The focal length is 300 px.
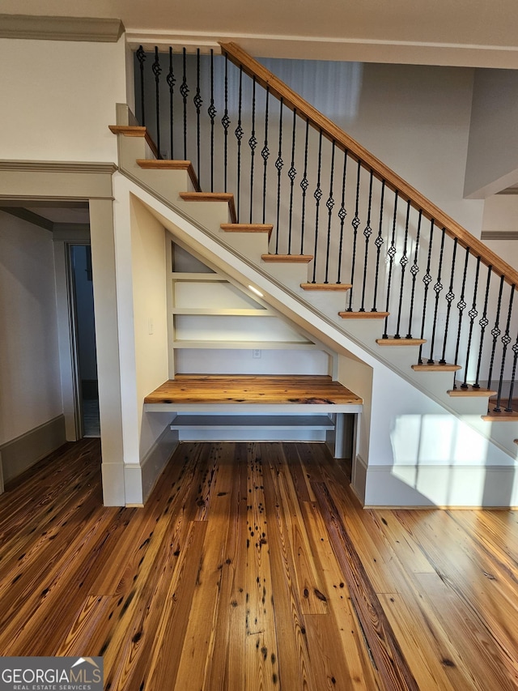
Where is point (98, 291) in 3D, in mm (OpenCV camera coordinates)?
(-1065, -360, 1998)

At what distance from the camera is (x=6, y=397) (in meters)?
2.44

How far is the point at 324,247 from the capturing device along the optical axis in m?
3.12

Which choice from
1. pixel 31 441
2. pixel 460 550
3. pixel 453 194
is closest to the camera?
pixel 460 550

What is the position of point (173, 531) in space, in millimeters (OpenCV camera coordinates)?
(-542, 1182, 1914)

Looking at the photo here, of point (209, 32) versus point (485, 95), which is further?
point (485, 95)

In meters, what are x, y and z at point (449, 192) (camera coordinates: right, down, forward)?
(2.01, -1.61, 3.18)

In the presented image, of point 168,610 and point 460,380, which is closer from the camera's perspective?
point 168,610

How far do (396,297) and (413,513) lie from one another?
204 centimetres

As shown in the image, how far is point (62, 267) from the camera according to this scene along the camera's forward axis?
2.98 metres

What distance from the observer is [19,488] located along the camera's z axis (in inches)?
92.3

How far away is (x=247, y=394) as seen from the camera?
7.45ft

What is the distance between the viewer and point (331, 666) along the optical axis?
1188mm

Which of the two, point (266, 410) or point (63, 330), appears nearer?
point (266, 410)

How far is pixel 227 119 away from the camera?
84.9 inches

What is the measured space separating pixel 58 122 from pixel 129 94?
487 mm

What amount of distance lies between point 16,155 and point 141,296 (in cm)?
111

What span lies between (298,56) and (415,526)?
10.7 ft

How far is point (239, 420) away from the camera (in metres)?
2.95

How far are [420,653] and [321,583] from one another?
47 cm

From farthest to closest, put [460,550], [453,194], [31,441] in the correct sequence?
[453,194]
[31,441]
[460,550]

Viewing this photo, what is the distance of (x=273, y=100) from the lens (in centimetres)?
298

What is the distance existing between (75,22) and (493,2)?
7.73 feet
